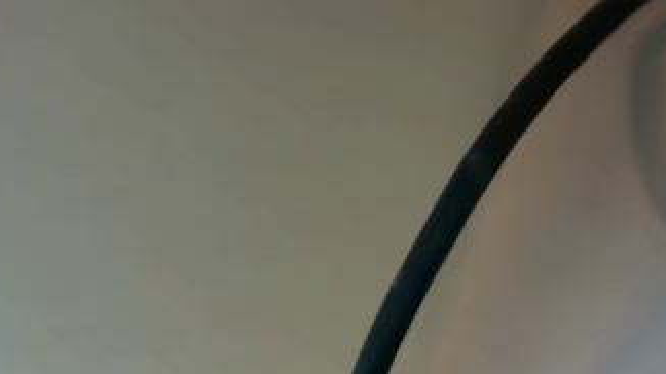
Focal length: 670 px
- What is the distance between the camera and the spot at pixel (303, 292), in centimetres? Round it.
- 63 centimetres
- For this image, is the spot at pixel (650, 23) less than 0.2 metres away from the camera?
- No
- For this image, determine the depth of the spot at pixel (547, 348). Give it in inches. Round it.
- 20 inches
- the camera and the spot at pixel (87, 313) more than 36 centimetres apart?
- Yes
